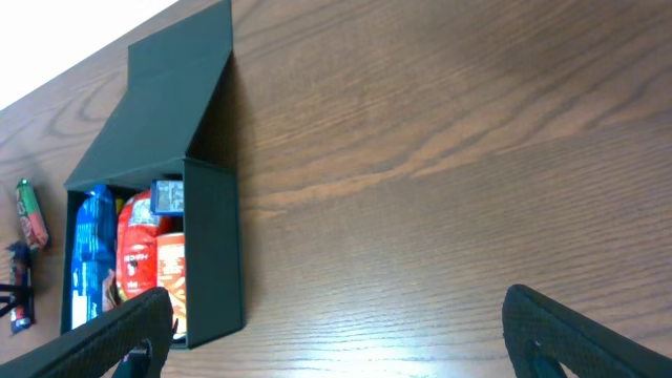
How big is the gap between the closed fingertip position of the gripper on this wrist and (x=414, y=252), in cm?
23.2

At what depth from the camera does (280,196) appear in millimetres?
379

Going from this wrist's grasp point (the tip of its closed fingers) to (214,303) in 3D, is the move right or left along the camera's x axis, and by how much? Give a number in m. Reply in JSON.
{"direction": "left", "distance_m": 0.119}

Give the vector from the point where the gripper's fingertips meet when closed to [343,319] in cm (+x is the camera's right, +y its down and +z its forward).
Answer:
(1.1, 9.4, 23.5)

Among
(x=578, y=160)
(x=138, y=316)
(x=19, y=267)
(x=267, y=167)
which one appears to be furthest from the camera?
(x=19, y=267)

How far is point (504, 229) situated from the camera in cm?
28.5

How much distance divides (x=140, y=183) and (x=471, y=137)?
0.366m

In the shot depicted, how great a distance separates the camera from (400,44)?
0.347m

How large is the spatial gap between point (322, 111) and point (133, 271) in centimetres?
26.5

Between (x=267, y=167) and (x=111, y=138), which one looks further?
(x=111, y=138)

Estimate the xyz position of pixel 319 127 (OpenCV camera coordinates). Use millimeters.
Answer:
(-14, -65, 371)

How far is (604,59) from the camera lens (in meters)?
0.274

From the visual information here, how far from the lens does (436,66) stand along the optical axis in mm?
329

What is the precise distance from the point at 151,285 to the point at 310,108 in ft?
0.833

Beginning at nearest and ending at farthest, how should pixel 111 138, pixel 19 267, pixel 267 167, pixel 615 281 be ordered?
pixel 615 281 < pixel 267 167 < pixel 111 138 < pixel 19 267

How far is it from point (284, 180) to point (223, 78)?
17.0 cm

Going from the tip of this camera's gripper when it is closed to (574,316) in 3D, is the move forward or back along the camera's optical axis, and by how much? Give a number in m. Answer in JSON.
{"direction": "back", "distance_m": 0.023}

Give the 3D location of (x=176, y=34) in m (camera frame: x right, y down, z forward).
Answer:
(-0.225, -0.221, 0.488)

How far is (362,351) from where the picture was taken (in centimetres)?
31.9

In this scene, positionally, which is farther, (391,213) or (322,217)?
(322,217)

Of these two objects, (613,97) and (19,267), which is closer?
(613,97)

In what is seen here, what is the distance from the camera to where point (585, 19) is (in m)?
0.283

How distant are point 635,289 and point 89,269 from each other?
0.515 m

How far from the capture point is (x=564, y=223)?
26.9 cm

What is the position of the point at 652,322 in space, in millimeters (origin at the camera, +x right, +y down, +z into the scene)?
(226, 96, 240)

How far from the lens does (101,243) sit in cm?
38.9

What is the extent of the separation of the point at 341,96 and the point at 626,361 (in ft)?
1.104
